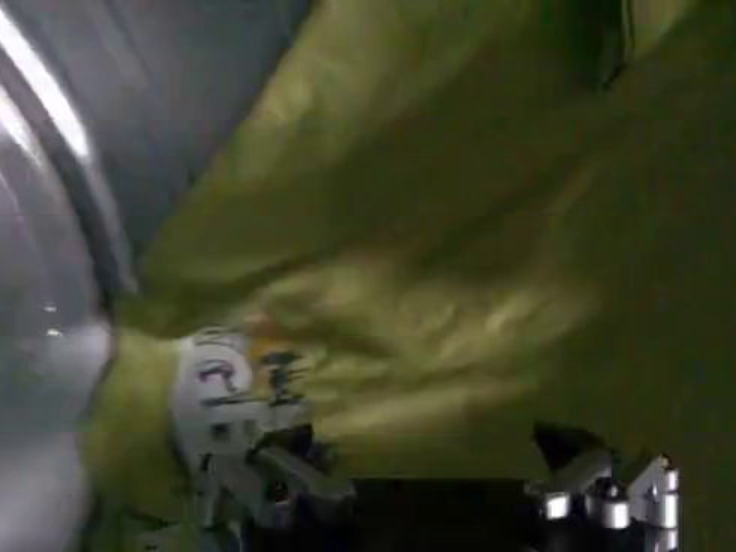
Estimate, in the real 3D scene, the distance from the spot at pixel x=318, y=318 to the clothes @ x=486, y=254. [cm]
9.9 centimeters
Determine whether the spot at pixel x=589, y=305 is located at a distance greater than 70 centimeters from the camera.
nope
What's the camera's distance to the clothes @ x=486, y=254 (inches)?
10.7 inches
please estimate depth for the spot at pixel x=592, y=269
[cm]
26.8 centimeters
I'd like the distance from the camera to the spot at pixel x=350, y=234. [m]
0.266 meters
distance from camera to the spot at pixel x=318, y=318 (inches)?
10.3 inches
